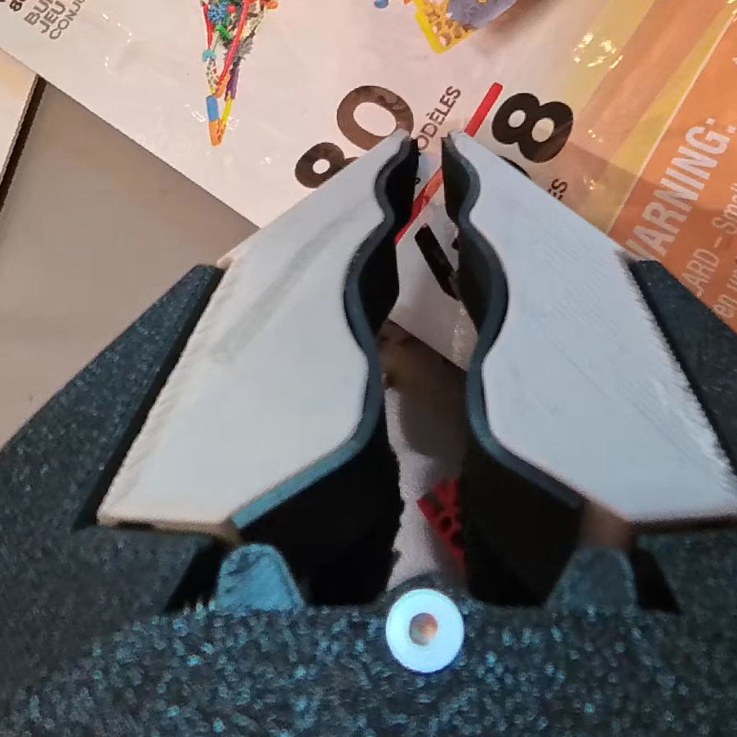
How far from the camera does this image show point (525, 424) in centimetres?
7.4

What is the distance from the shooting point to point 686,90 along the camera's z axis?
0.11m

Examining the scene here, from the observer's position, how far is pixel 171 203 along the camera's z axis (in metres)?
0.17

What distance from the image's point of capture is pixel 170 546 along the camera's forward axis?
0.07 metres

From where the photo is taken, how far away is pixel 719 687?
0.173 ft

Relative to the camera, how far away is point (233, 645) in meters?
0.06

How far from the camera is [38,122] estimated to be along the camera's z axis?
19.1 centimetres

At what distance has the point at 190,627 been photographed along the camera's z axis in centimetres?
6.0

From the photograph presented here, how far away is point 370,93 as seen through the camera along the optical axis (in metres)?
0.15
